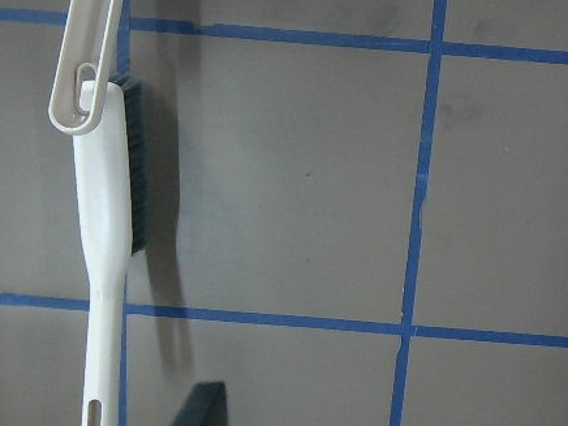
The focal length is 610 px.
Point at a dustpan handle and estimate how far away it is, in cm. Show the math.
Location: (87, 52)
Endpoints: (64, 35), (115, 44)
Apparent size = sqrt((115 - 64)^2 + (44 - 35)^2) = 52 px
Physical size ≈ 3.3 cm
Depth = focal length * physical size / apparent size = 610 * 3.3 / 52 = 38.7 cm
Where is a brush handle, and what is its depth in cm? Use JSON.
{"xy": [102, 154], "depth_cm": 43.8}
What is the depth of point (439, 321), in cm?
52.2
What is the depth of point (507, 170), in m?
0.496
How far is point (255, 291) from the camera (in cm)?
51.8
